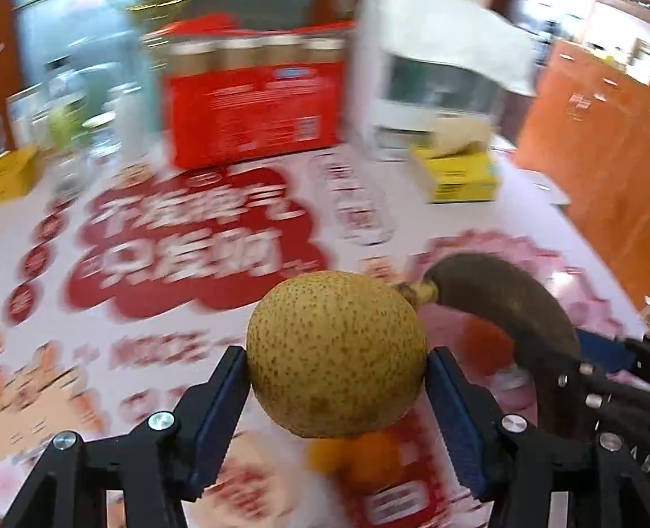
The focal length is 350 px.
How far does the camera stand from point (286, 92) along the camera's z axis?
0.475 m

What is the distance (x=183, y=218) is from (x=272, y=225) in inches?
4.66

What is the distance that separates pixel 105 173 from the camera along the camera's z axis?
485 millimetres

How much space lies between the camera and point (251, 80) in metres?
0.439

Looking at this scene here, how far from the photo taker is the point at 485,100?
1.725 feet

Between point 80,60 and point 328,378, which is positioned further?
point 80,60

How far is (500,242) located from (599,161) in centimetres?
173.3

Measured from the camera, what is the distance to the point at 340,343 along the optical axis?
0.306ft

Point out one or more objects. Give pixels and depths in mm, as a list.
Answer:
- orange fruit (361, 454): 224 mm
- white appliance (432, 83): 485 mm
- yellow tissue box (458, 169): 488 mm
- red box (253, 112): 472 mm
- round speckled yellow-brown pear (335, 354): 93 mm

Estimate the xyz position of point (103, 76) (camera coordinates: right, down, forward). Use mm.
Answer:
(-369, -309, 435)

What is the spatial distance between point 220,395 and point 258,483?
0.643 ft

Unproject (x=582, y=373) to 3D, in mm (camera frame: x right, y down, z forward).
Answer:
(111, 47, 116)

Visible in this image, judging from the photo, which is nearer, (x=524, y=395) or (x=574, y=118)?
(x=524, y=395)

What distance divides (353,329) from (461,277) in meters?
0.092

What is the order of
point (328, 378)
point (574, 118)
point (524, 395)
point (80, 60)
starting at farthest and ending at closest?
point (574, 118), point (80, 60), point (524, 395), point (328, 378)

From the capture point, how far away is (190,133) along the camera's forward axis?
0.452 meters

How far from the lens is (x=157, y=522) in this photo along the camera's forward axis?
45 millimetres

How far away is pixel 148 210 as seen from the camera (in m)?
0.430
